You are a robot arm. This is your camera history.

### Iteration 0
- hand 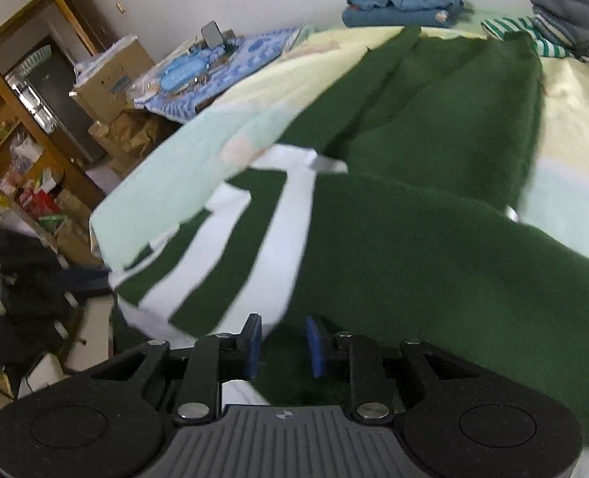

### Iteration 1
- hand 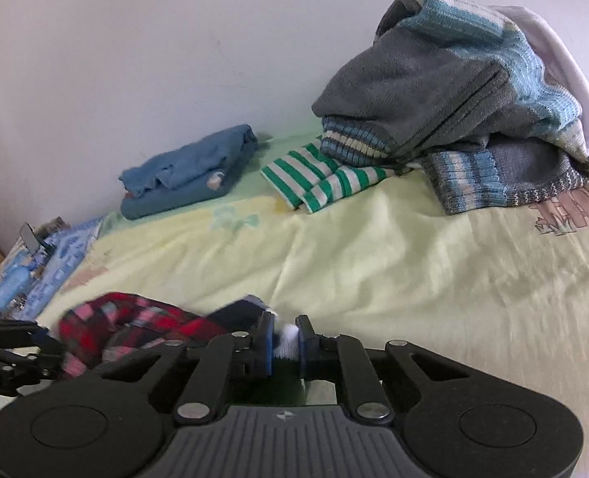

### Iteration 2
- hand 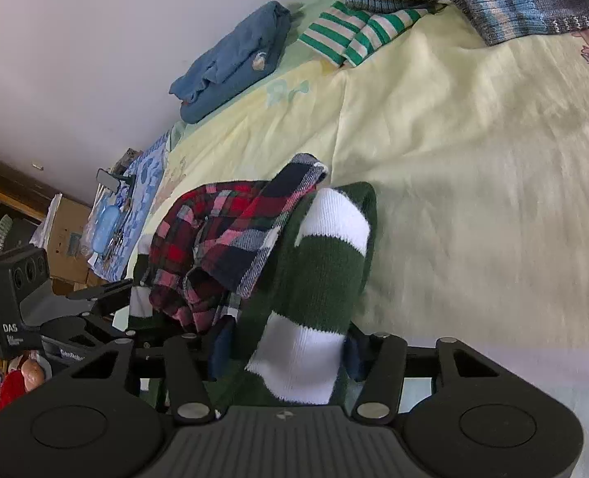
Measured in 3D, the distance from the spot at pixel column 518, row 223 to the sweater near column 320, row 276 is 10.4 cm.
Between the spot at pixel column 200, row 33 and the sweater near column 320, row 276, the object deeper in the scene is the spot at pixel column 200, row 33.
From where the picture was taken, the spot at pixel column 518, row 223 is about 12.0 cm away.
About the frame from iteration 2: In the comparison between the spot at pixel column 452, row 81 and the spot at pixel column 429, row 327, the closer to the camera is the spot at pixel column 429, row 327.
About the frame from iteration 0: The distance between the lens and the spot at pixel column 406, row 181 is 18.5 cm.
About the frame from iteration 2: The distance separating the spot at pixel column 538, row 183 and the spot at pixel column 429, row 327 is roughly 9.3 cm.
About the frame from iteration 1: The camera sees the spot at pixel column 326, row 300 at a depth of 20.4 cm.
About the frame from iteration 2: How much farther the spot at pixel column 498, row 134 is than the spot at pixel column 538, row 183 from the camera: 2.4 cm.
